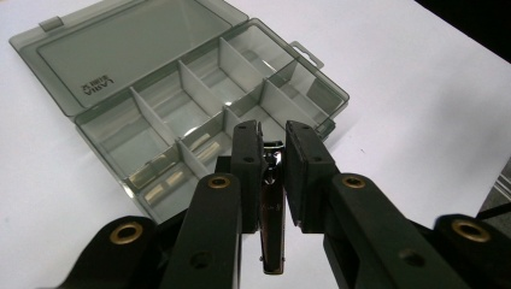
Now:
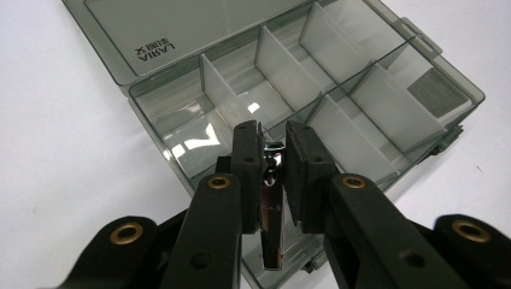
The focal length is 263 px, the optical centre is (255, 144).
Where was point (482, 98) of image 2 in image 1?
[347, 97]
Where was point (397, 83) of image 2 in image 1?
[283, 94]
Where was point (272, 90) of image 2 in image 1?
[197, 108]
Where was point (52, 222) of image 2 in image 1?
[21, 227]
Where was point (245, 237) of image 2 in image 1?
hidden
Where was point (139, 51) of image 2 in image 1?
[84, 87]
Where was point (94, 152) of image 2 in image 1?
[53, 170]
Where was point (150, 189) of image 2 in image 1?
[100, 194]
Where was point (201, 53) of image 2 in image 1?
[131, 86]
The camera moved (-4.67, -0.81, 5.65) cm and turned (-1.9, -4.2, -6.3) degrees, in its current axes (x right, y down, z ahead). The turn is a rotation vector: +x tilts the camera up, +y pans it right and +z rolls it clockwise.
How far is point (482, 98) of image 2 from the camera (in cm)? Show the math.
Same point in image 1: (347, 97)
Lens distortion: small
With the camera's turn undone = (347, 97) rotated by (1.9, 4.2, 6.3) degrees = (375, 98)
Disparity in x = 375 − 482 = -107 px
Pixels from centre = 375 − 255 = 120 px
Depth = (focal length × move right − pixels from centre × move ahead) / disparity = (263 × (-4.67) − 120 × 5.65) / (-107) = (-1228.21 − 678) / (-107) = -1906.21 / (-107) = 17.8 cm
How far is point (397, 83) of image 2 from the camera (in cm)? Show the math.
Same point in image 1: (283, 94)
Lens distortion: small
With the camera's turn undone = (283, 94) rotated by (1.9, 4.2, 6.3) degrees = (309, 89)
Disparity in x = 309 − 397 = -88 px
Pixels from centre = 309 − 255 = 54 px
Depth = (focal length × move right − pixels from centre × move ahead) / disparity = (263 × (-4.67) − 54 × 5.65) / (-88) = (-1228.21 − 305.1) / (-88) = -1533.31 / (-88) = 17.4 cm
